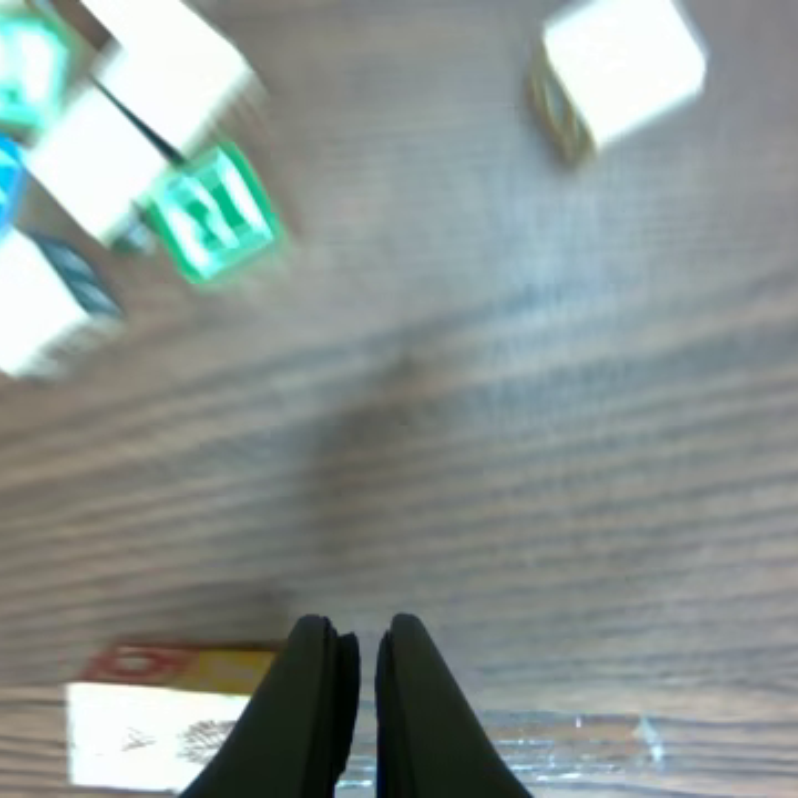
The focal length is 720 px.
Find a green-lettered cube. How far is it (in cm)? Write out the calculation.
Pixel: (211, 213)
Edge pixels: (165, 243), (260, 186)
Size in pixels = sqrt((260 - 165)^2 + (243 - 186)^2) = 111 px
Real size: about 3.0 cm
Depth = focal length * real size / size in pixels = 720 * 3.0 / 111 = 19.5 cm
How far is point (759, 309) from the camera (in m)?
0.204
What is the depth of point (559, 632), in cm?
21.6
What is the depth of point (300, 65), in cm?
21.6
